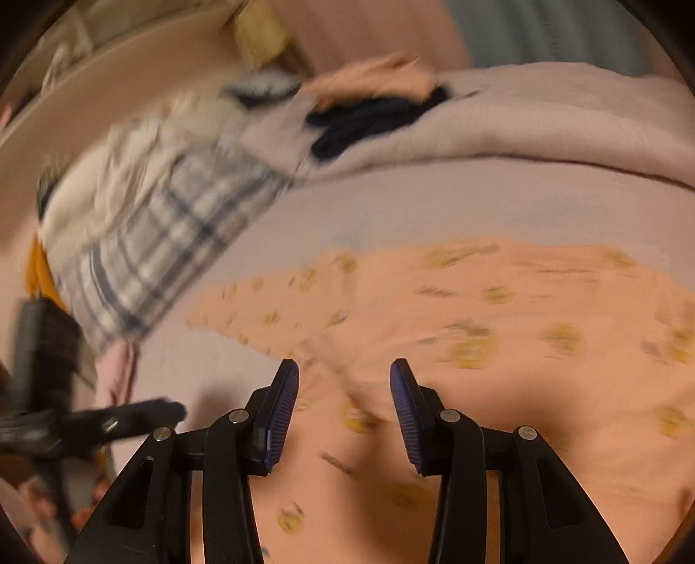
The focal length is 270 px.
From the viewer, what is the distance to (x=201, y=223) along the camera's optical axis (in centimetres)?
54.1

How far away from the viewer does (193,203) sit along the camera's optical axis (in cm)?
53.8

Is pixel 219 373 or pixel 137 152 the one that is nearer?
pixel 219 373

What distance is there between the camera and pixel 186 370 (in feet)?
1.093

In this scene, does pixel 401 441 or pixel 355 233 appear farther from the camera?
pixel 355 233

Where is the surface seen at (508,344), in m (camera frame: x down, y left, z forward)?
(0.032, -0.115, 0.167)

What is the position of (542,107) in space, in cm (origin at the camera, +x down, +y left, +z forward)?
(-28.5, -29.0, 24.6)

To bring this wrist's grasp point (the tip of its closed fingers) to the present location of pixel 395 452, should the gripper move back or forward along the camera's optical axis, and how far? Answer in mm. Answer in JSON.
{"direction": "forward", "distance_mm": 25}

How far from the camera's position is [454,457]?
6.0cm

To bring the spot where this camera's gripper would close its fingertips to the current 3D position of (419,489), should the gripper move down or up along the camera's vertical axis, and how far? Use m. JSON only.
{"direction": "down", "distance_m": 0.078}

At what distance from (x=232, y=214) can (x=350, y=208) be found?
319 mm

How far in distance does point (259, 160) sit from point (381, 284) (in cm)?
58.9

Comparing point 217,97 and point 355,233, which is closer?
point 355,233

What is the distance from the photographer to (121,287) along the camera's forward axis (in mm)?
454

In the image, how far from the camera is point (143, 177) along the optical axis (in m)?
0.522

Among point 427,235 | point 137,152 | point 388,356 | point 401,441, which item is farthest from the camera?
point 137,152

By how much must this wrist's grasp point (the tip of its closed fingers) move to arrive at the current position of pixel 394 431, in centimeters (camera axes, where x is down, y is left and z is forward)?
(5.2, -3.1, 3.7)

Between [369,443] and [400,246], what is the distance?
211 mm

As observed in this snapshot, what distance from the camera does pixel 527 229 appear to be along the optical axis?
0.226 m

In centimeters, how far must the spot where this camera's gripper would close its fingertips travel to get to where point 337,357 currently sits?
10.4

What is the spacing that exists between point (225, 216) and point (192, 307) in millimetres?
235

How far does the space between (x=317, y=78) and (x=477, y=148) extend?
0.359 metres

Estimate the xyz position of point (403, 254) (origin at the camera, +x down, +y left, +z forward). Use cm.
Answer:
(-4.9, -6.1, 28.7)

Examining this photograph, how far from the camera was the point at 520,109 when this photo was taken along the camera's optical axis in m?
0.269

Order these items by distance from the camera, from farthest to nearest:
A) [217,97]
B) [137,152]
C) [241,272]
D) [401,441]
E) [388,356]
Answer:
[217,97] > [137,152] > [241,272] > [388,356] > [401,441]

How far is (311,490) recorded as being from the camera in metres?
0.157

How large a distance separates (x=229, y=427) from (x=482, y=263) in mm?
232
